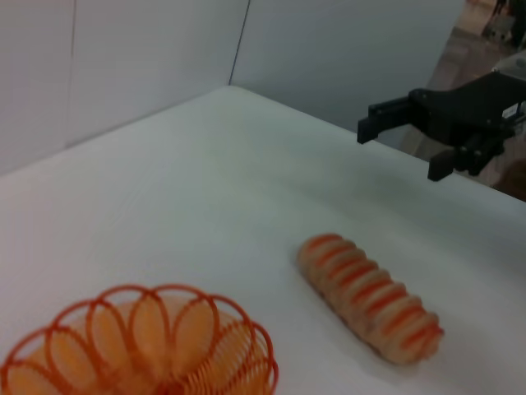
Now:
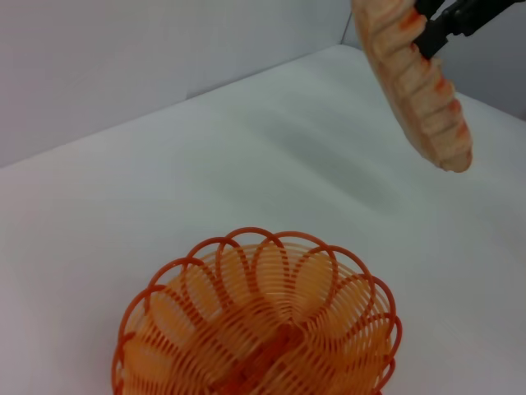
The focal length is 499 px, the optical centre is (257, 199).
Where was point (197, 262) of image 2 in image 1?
[64, 329]
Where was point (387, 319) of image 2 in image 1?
[266, 364]
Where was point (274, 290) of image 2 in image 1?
[154, 346]
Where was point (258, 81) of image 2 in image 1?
[144, 126]
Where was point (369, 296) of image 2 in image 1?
[249, 342]
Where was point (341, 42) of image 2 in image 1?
[229, 83]
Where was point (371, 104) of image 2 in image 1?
[257, 144]
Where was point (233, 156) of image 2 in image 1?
[116, 205]
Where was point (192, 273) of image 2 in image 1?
[58, 341]
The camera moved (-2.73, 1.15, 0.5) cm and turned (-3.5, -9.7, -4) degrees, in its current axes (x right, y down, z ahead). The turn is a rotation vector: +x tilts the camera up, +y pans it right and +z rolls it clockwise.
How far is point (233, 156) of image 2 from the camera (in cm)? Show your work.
Match in image 1: (116, 205)
Lens distortion: small
With the camera's turn undone = (116, 205) rotated by (3.5, 9.7, 4) degrees = (205, 168)
Disparity in x = 205 − 233 = -28 px
Pixels from centre = 205 − 257 = -52 px
Depth = (focal length × move right − pixels from centre × move ahead) / disparity = (499 × (-2.73) − (-52) × 0.5) / (-28) = (-1362.27 − (-26)) / (-28) = -1336.27 / (-28) = 47.7 cm
